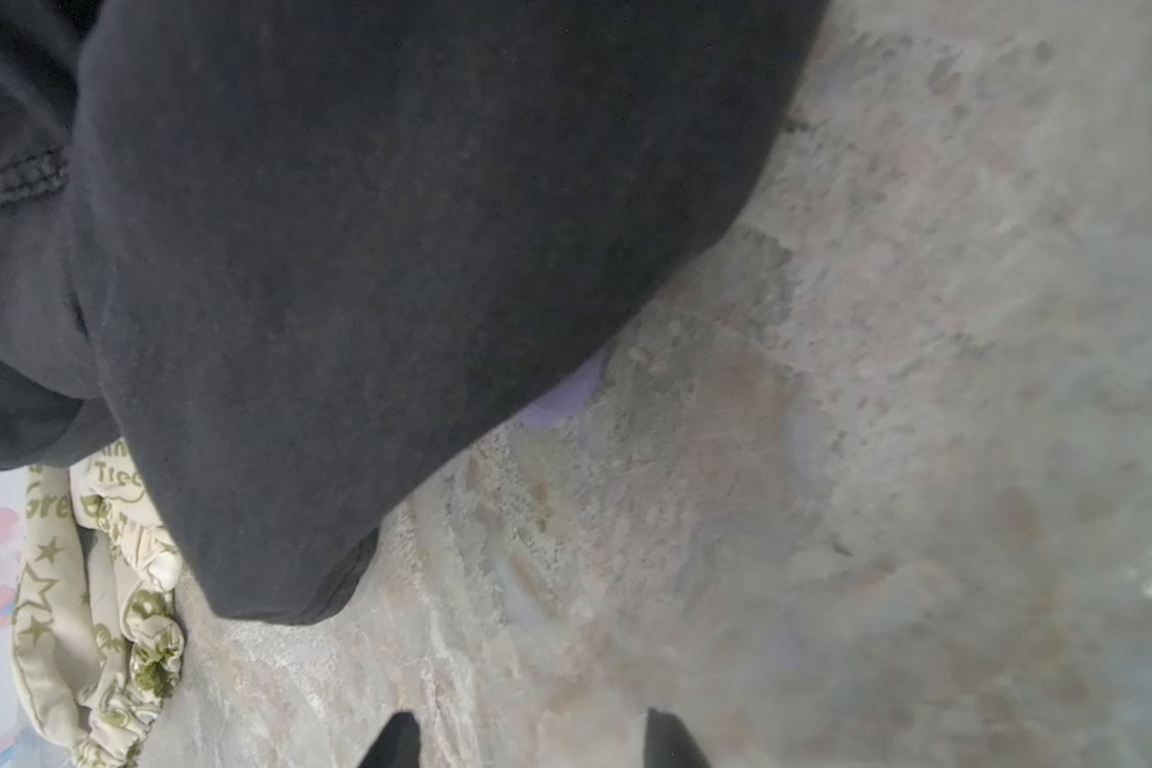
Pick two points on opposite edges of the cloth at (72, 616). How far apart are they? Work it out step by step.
Actual span: about 8.2 cm
Opposite edges: (13, 616), (174, 616)
Span in the image = 174 - 13 = 161 px
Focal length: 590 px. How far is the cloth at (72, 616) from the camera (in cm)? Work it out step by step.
Depth = focal length * actual span / span in the image = 590 * 8.2 / 161 = 30.0 cm
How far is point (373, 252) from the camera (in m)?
0.090
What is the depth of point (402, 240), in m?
0.087
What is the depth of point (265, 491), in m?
0.111
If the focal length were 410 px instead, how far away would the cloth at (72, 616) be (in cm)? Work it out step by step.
Depth = focal length * actual span / span in the image = 410 * 8.2 / 161 = 20.9 cm
